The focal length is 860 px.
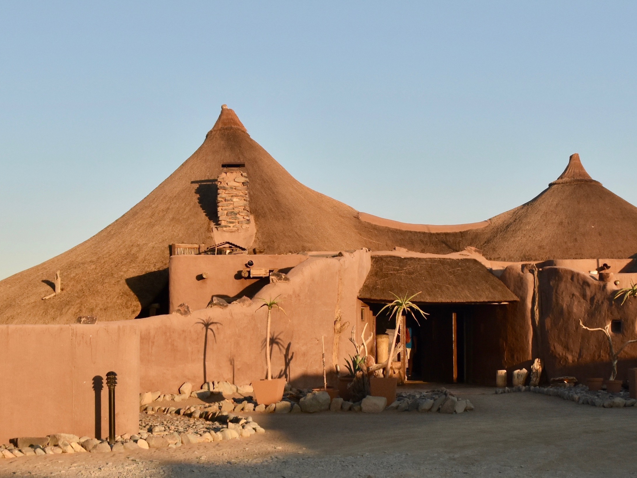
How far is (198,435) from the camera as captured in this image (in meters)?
12.1

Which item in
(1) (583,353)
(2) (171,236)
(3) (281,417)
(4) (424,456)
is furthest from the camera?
(2) (171,236)

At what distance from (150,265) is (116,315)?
2741mm

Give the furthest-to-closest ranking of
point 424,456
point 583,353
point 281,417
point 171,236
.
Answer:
point 171,236, point 583,353, point 281,417, point 424,456

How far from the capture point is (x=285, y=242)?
28.0 metres

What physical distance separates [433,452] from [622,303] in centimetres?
946

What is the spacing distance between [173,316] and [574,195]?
26.6 meters

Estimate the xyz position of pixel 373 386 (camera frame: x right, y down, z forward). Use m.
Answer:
(1.01, 2.71, 15.70)

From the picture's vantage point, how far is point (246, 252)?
26.5 metres

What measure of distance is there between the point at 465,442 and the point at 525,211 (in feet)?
97.4

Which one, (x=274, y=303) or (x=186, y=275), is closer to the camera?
(x=274, y=303)

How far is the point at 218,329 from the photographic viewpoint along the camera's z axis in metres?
17.6

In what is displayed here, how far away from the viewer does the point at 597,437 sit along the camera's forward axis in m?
11.9

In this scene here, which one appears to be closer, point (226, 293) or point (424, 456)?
point (424, 456)

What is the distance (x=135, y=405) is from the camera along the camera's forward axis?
12.2 meters

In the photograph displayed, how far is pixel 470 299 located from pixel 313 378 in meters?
4.69

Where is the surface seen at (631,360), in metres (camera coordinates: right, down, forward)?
(6.94, 2.69, 18.63)

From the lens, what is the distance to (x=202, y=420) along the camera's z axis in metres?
14.4

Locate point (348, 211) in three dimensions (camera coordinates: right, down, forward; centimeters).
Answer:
(132, -124, 3789)

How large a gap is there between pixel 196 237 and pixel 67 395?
17.0 m

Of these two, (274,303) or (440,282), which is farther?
(440,282)

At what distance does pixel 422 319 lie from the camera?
25.5 meters

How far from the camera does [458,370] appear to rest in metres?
24.1
